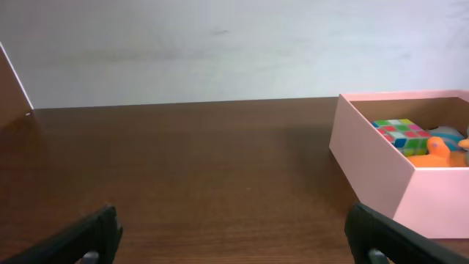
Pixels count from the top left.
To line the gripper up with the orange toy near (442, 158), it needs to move 24.8 cm right.
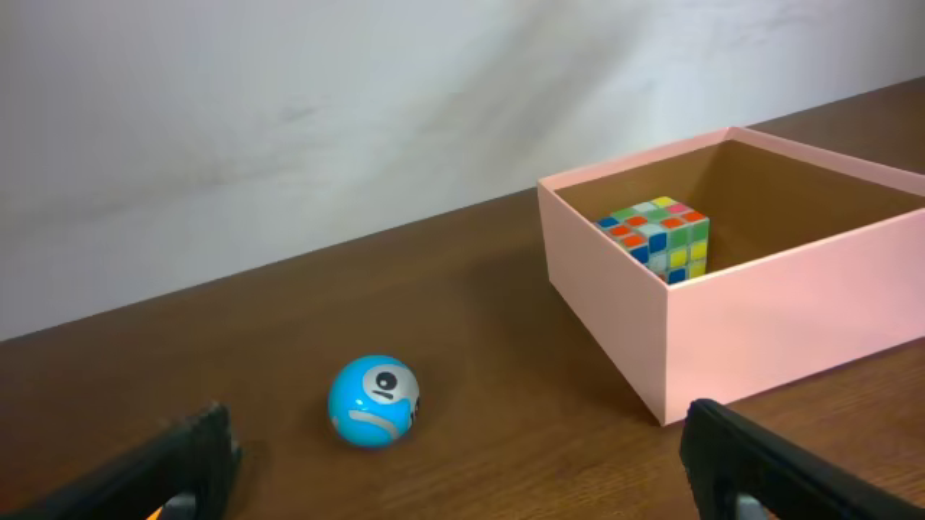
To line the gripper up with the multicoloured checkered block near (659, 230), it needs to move 15.3 cm right.
